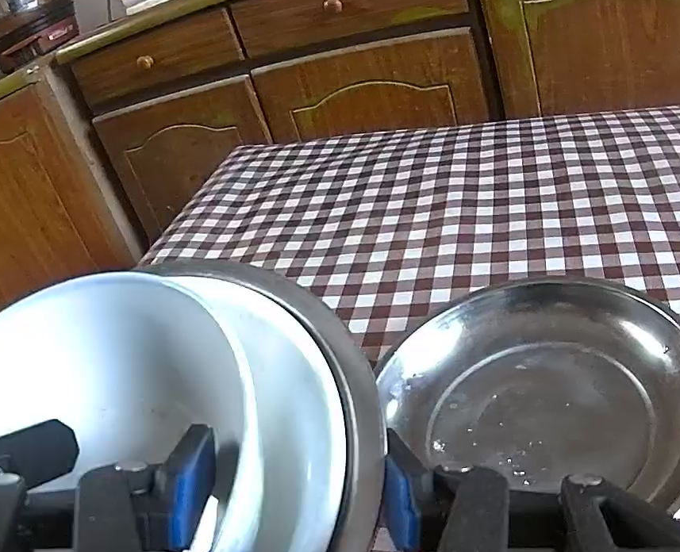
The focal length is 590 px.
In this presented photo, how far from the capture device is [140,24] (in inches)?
36.01

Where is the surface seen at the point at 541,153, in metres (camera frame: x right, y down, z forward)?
(0.216, -0.130, 0.594)

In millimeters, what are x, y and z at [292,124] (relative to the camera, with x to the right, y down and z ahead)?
(-77, -253, 960)

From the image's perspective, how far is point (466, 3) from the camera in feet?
2.504

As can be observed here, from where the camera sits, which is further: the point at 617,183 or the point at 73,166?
the point at 73,166

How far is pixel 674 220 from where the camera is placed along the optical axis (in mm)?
450

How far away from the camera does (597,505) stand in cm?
7.8

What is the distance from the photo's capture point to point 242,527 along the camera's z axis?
0.333 ft

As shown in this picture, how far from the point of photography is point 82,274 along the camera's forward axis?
1.178 m

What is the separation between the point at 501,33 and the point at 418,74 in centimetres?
14.5

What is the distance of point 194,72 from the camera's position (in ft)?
3.123

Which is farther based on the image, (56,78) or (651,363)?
(56,78)

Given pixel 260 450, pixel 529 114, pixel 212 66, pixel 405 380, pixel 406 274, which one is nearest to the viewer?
pixel 260 450

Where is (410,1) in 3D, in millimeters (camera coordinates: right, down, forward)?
(108, -396, 783)

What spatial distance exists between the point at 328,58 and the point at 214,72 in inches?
8.03

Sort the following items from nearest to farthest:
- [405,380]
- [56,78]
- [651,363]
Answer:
[651,363] < [405,380] < [56,78]

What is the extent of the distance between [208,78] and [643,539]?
99.4 centimetres

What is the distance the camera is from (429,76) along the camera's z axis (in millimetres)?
844

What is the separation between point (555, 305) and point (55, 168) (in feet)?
3.336

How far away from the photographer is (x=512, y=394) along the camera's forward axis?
1.156 feet

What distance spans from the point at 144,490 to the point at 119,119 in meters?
1.083

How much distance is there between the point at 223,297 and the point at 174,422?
0.043m

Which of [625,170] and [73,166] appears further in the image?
[73,166]
